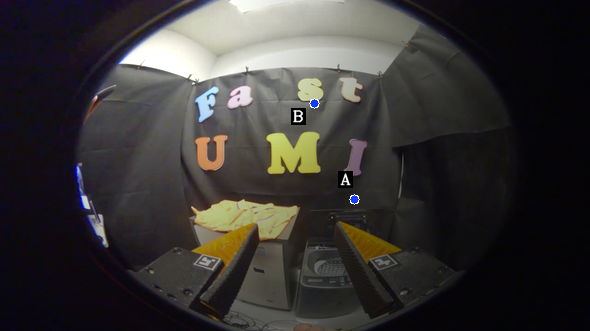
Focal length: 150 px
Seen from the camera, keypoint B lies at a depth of 0.995m.
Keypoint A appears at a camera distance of 1.014m.
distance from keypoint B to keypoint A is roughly 0.869m
